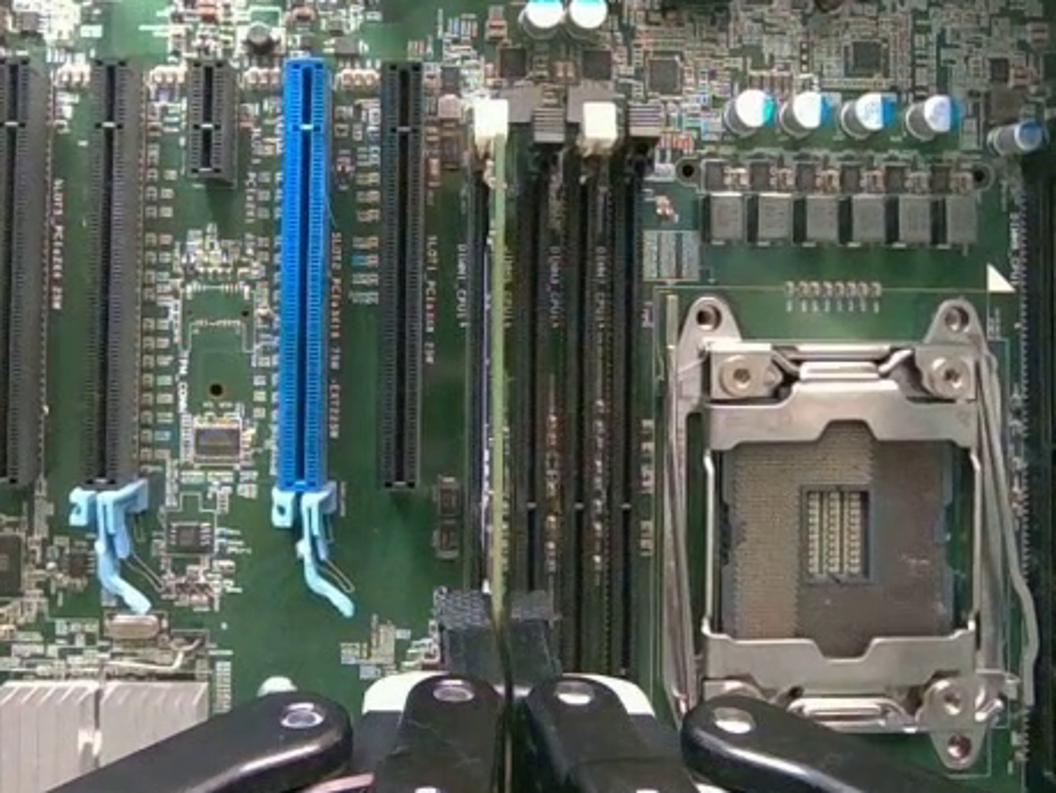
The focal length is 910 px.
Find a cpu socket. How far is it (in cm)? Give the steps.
Pixel: (849, 545)
Endpoints: (664, 530), (1012, 534)
Span in the image = sqrt((1012 - 664)^2 + (534 - 530)^2) = 348 px
Physical span: about 7.9 cm
Depth = focal length * physical span / span in the image = 910 * 7.9 / 348 = 20.7 cm
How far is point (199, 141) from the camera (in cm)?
19.4
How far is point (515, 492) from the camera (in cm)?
19.9
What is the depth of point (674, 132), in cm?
20.5
